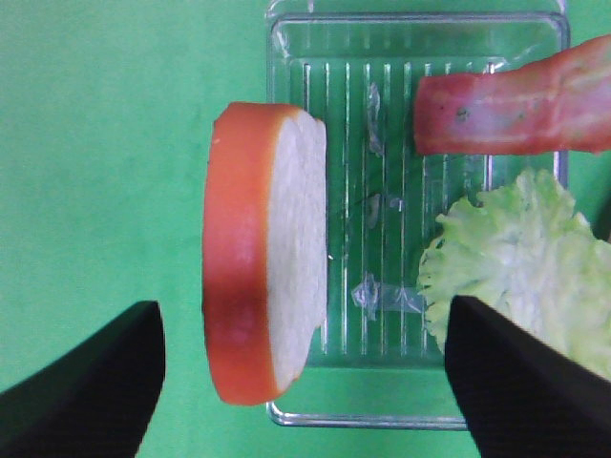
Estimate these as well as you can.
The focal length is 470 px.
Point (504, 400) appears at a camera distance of 9 cm.
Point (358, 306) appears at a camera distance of 26 cm.
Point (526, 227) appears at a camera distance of 23 cm.
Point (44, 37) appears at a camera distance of 26 cm.
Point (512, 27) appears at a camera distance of 22 cm.
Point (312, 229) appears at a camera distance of 19 cm.
